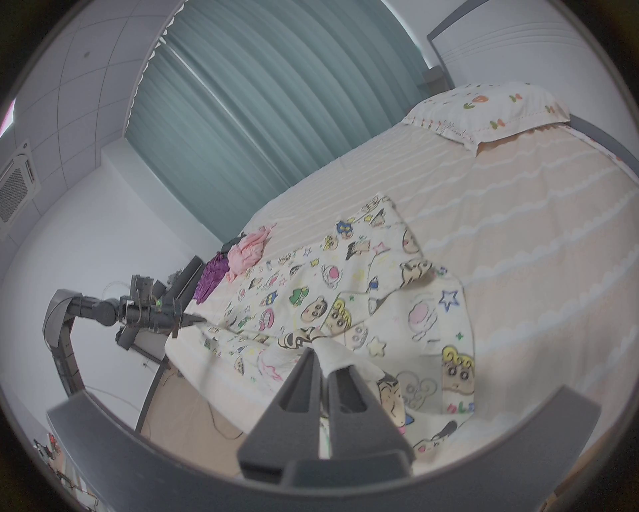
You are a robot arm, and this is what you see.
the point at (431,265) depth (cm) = 17
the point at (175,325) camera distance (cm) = 32
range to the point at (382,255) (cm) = 24
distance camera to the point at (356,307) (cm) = 23
